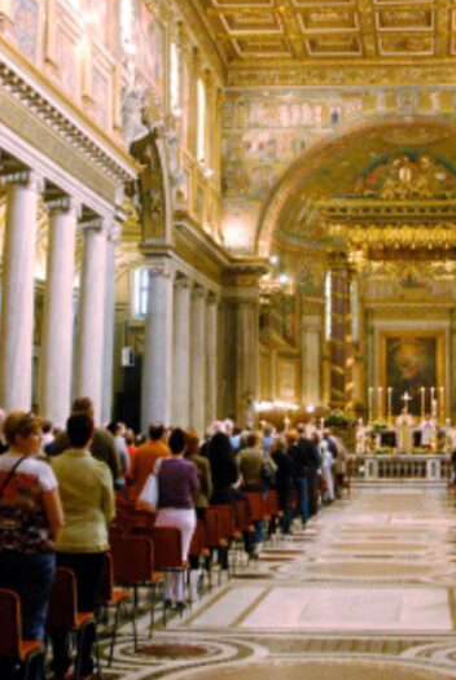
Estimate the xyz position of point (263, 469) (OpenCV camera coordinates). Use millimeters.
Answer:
(529, 1874, 17643)

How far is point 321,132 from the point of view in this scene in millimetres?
34414

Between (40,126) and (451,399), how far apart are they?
28.5 metres

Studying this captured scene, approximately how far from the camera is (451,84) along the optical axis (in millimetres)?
33884

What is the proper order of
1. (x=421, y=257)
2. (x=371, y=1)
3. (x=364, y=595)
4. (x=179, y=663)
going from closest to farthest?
(x=179, y=663)
(x=364, y=595)
(x=371, y=1)
(x=421, y=257)

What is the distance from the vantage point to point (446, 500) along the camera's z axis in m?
29.7

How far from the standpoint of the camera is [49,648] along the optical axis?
30.2 ft

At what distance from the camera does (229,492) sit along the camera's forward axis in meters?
14.8

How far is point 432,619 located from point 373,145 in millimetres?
26739

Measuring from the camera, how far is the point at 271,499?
17732 millimetres

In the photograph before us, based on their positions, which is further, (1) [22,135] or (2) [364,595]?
(1) [22,135]

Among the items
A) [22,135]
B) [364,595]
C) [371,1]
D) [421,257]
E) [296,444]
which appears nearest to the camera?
[364,595]

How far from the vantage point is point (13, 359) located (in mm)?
18534

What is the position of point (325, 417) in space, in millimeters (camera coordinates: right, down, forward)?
(3106, 2444, 38145)

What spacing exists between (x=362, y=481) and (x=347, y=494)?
5729mm

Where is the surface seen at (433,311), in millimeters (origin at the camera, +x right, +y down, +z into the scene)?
(7880, -1097, 45841)

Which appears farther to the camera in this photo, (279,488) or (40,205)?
(40,205)

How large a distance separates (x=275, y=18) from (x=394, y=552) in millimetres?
18723

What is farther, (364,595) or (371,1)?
(371,1)

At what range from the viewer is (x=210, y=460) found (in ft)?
47.9

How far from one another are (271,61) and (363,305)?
13.7 m

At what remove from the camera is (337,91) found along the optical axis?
34.6 meters

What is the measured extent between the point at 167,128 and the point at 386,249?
40.0 ft
